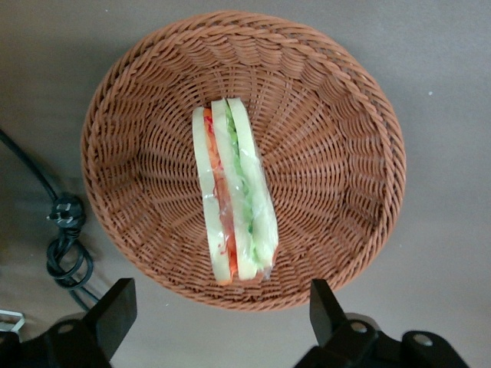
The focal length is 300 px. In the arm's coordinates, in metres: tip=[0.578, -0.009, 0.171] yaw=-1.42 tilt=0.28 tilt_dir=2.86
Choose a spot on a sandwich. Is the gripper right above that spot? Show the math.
Sandwich: pixel (241, 224)
Spot straight below the gripper: (242, 216)
Offset right in the image ~ -0.001 m
Offset up in the image ~ -0.005 m
Image right, in the arm's axes = (cos(yaw), sin(yaw)) = (cos(-1.42), sin(-1.42)) = (0.150, -0.989)
Image up, in the arm's axes = (-sin(yaw), cos(yaw)) = (0.989, 0.150)
Move = offset right * image right + offset up * image up = -0.001 * (0.150, -0.989) + (-0.005) * (0.989, 0.150) = (-0.005, 0.000) m
Goal = tip + move = (0.578, -0.009) + (-0.005, 0.000) = (0.573, -0.009) m
Length of the move = sqrt((-0.005)**2 + 0.000**2) = 0.005 m
Lined up (within 0.02 m)? 0.005 < 0.02, so yes
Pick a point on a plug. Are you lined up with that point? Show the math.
Plug: pixel (67, 214)
Spot straight below the gripper: (242, 216)
Offset right in the image ~ -0.213 m
Offset up in the image ~ -0.049 m
Image right, in the arm's axes = (cos(yaw), sin(yaw)) = (cos(-1.42), sin(-1.42)) = (0.150, -0.989)
Image up, in the arm's axes = (-sin(yaw), cos(yaw)) = (0.989, 0.150)
Move = offset right * image right + offset up * image up = -0.213 * (0.150, -0.989) + (-0.049) * (0.989, 0.150) = (-0.080, 0.203) m
Goal = tip + move = (0.578, -0.009) + (-0.080, 0.203) = (0.498, 0.194) m
Length of the move = sqrt((-0.080)**2 + 0.203**2) = 0.218 m
Lined up (within 0.02 m)? 0.218 >= 0.02, so no
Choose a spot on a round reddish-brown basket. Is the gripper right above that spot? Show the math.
Round reddish-brown basket: pixel (326, 128)
Spot straight below the gripper: (242, 216)
Offset right in the image ~ 0.069 m
Offset up in the image ~ 0.051 m
Image right, in the arm's axes = (cos(yaw), sin(yaw)) = (cos(-1.42), sin(-1.42)) = (0.150, -0.989)
Image up, in the arm's axes = (-sin(yaw), cos(yaw)) = (0.989, 0.150)
Move = offset right * image right + offset up * image up = 0.069 * (0.150, -0.989) + 0.051 * (0.989, 0.150) = (0.061, -0.061) m
Goal = tip + move = (0.578, -0.009) + (0.061, -0.061) = (0.639, -0.070) m
Length of the move = sqrt(0.061**2 + (-0.061)**2) = 0.086 m
Lined up (within 0.02 m)? 0.086 >= 0.02, so no
